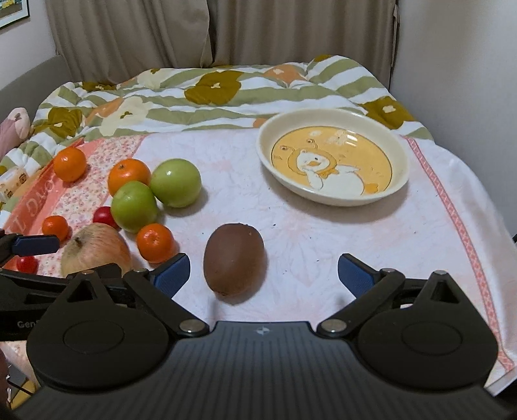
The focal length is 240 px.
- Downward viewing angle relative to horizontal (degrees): 50 degrees
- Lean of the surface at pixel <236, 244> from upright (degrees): 84 degrees
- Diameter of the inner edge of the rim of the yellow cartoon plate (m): 0.191 m
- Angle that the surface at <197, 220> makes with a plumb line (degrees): 90 degrees
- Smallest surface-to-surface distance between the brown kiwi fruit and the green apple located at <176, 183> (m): 0.059 m
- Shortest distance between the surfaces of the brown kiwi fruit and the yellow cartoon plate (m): 0.059 m
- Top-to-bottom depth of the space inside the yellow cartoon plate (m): 0.030 m
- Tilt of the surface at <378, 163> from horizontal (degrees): 4 degrees
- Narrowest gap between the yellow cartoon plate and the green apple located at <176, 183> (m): 0.069 m
